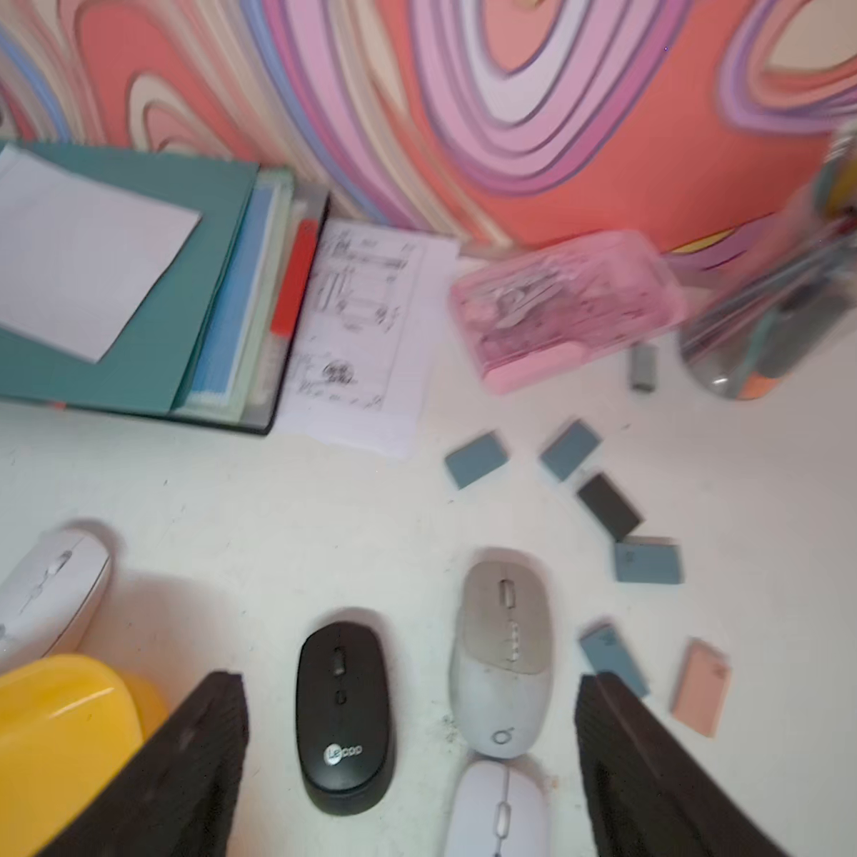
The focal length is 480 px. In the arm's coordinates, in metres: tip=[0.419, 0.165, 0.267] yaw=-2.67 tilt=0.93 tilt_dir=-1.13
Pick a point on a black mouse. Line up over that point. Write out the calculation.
Black mouse: at (346, 742)
Going straight down, the gripper lands at: (404, 690)
Offset right in the picture ~ -0.036 m
Offset up in the picture ~ -0.027 m
Picture right, in the arm's axes = (cos(yaw), sin(yaw)) = (cos(-2.67), sin(-2.67)) = (-0.891, -0.454)
Picture up, in the arm's axes = (-sin(yaw), cos(yaw)) = (0.454, -0.891)
Move = offset right * picture right + offset up * picture up = -0.036 * (-0.891, -0.454) + (-0.027) * (0.454, -0.891) = (0.020, 0.040) m
New position = tip + move = (0.419, 0.165) + (0.020, 0.040) = (0.439, 0.205) m
Length of the move = sqrt(0.020**2 + 0.040**2) = 0.045 m
Lined up before moving (within 0.02 m)? 0.045 >= 0.02, so no
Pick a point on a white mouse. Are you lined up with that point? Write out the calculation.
White mouse: at (503, 650)
Going straight down, the gripper lands at: (404, 690)
Offset right in the picture ~ 0.062 m
Offset up in the picture ~ 0.022 m
Picture right, in the arm's axes = (cos(yaw), sin(yaw)) = (cos(-2.67), sin(-2.67)) = (-0.891, -0.454)
Picture up, in the arm's axes = (-sin(yaw), cos(yaw)) = (0.454, -0.891)
Move = offset right * picture right + offset up * picture up = 0.062 * (-0.891, -0.454) + 0.022 * (0.454, -0.891) = (-0.045, -0.048) m
New position = tip + move = (0.419, 0.165) + (-0.045, -0.048) = (0.374, 0.117) m
Length of the move = sqrt((-0.045)**2 + (-0.048)**2) = 0.066 m
Lined up (within 0.02 m)? 0.066 >= 0.02, so no
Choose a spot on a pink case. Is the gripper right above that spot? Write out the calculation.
Pink case: at (565, 305)
Going straight down, the gripper lands at: (404, 690)
Offset right in the picture ~ 0.135 m
Offset up in the picture ~ 0.287 m
Picture right, in the arm's axes = (cos(yaw), sin(yaw)) = (cos(-2.67), sin(-2.67)) = (-0.891, -0.454)
Picture up, in the arm's axes = (-sin(yaw), cos(yaw)) = (0.454, -0.891)
Move = offset right * picture right + offset up * picture up = 0.135 * (-0.891, -0.454) + 0.287 * (0.454, -0.891) = (0.010, -0.317) m
New position = tip + move = (0.419, 0.165) + (0.010, -0.317) = (0.429, -0.152) m
Length of the move = sqrt(0.010**2 + (-0.317)**2) = 0.317 m
Lined up (within 0.02 m)? 0.317 >= 0.02, so no
